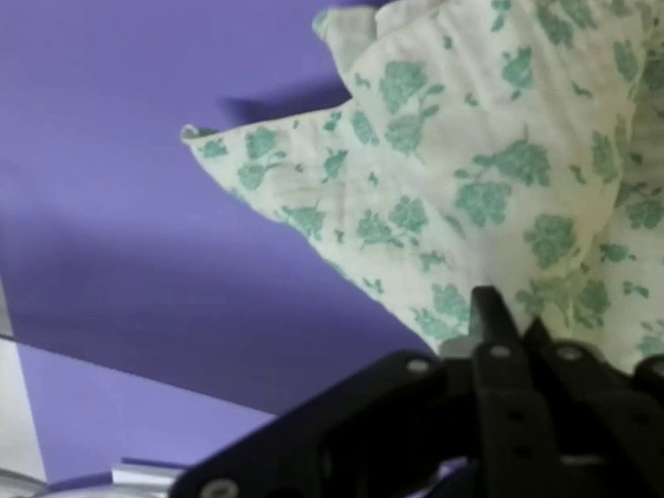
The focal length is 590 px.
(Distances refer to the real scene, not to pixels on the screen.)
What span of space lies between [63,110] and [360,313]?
0.175 metres

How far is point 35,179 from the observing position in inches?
12.55

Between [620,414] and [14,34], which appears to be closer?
[620,414]

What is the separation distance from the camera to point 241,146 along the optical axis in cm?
26.5

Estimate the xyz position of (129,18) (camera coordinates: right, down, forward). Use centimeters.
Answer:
(-9.1, -10.5, 28.2)

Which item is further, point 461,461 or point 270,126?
point 270,126

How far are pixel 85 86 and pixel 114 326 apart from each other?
0.418 ft

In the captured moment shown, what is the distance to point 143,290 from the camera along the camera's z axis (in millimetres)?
329

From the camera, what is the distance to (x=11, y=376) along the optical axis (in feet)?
1.194

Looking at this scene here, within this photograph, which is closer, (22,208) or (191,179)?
(191,179)

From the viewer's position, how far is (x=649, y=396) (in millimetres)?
109

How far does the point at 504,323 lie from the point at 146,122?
219mm

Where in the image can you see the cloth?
[488,170]

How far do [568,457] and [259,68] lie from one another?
22.9 cm

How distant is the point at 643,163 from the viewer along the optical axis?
22.0 cm

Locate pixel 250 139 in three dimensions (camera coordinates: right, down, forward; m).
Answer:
(-0.035, -0.048, 0.264)

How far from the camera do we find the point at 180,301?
32.7 cm

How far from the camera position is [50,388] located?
14.26 inches
